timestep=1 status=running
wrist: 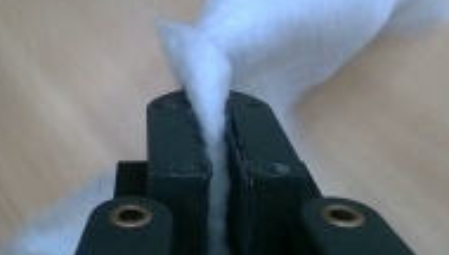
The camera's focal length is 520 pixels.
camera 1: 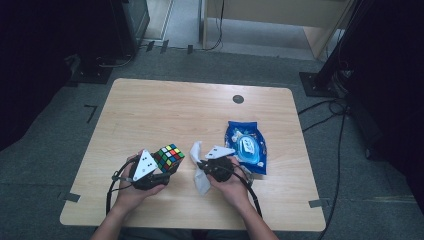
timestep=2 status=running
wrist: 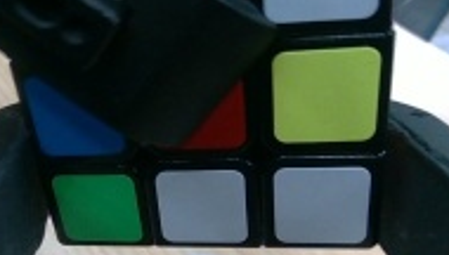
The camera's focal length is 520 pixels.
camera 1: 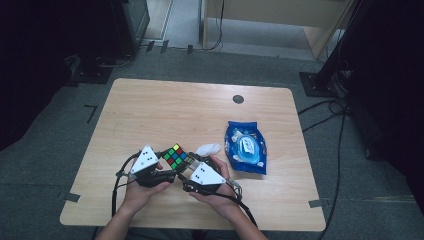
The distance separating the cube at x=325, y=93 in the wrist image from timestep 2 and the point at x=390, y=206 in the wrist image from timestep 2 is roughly 2.3 centimetres.
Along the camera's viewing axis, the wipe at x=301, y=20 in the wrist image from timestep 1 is 12.7 centimetres out.
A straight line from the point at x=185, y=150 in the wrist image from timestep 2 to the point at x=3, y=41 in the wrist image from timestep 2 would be 3.3 centimetres long.
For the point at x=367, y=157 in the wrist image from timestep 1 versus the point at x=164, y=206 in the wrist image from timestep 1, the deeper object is the point at x=367, y=157 in the wrist image from timestep 1.
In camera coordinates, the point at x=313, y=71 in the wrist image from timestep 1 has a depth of 13.7 centimetres.
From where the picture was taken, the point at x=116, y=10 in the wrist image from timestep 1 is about 16.0 centimetres away.
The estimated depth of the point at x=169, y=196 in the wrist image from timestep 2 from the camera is 8.7 centimetres.
